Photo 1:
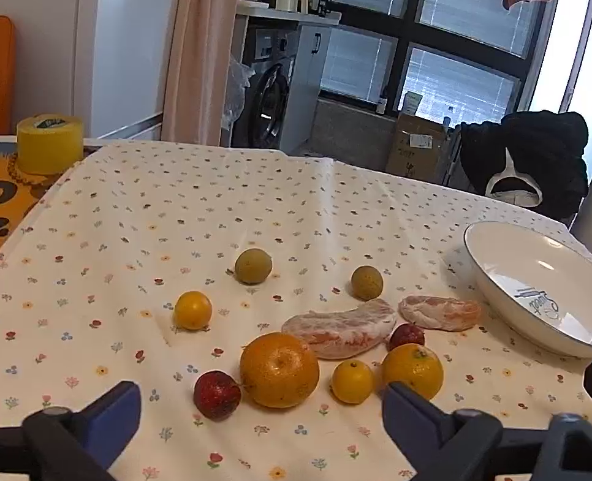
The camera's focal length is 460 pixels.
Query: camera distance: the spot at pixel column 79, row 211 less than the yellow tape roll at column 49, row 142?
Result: yes
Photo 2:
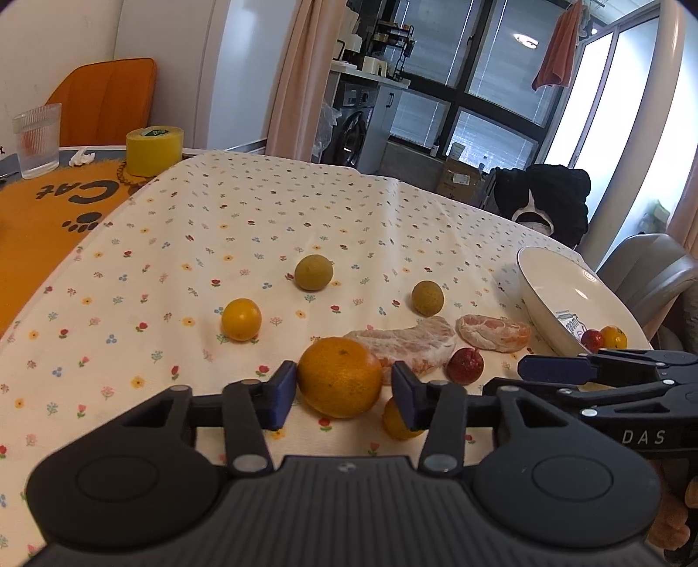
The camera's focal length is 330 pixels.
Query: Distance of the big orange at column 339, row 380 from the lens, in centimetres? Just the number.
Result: 14.0
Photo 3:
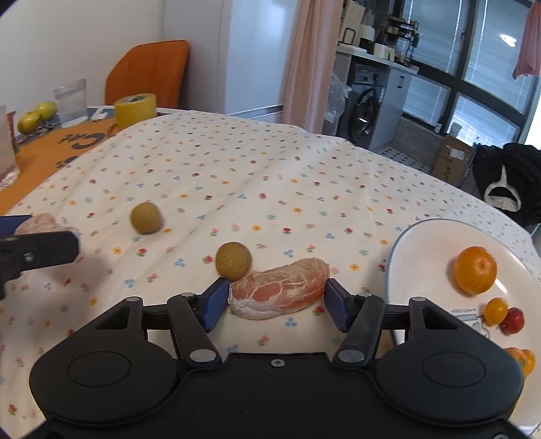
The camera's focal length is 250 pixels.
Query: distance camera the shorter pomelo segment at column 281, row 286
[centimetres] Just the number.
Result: 13.2
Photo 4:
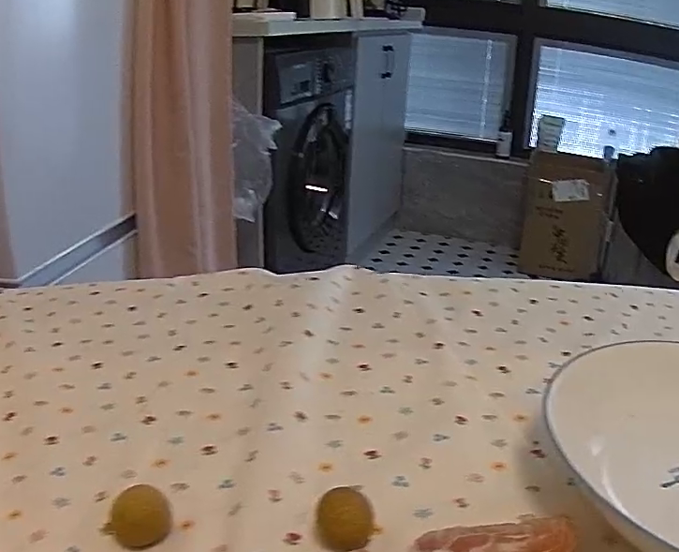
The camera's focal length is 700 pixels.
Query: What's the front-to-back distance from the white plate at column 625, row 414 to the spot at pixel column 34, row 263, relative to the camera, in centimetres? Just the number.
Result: 62.5
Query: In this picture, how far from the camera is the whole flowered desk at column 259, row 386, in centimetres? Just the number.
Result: 39.5
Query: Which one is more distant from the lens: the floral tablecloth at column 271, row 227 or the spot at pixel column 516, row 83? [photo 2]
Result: spot at pixel column 516, row 83
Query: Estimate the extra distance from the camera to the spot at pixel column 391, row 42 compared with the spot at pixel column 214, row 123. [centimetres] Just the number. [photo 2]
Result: 131.0
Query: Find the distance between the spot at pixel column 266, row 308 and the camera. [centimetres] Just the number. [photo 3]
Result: 13.0
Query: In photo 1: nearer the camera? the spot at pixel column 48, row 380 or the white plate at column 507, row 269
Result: spot at pixel column 48, row 380
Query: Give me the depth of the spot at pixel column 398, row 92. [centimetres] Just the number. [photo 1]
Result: 277.6
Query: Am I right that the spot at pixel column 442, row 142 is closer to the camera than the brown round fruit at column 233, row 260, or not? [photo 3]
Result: no
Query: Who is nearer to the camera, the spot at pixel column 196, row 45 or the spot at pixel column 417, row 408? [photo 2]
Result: spot at pixel column 417, row 408
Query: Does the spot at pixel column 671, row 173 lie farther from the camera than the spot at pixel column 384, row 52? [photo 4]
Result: no
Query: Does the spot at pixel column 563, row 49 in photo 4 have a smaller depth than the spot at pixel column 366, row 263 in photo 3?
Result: no
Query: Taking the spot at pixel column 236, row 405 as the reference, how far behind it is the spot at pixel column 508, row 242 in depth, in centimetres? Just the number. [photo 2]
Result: 34.7
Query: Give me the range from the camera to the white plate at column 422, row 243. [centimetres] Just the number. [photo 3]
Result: 18.1
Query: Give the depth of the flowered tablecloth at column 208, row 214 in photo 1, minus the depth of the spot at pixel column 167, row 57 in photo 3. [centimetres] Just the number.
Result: -34.4
